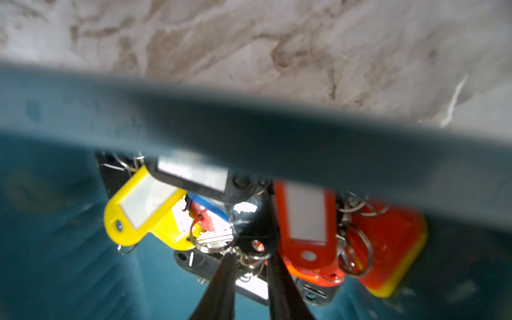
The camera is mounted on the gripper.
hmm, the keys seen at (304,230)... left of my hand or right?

Right.

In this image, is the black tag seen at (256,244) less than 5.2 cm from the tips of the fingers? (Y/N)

Y.

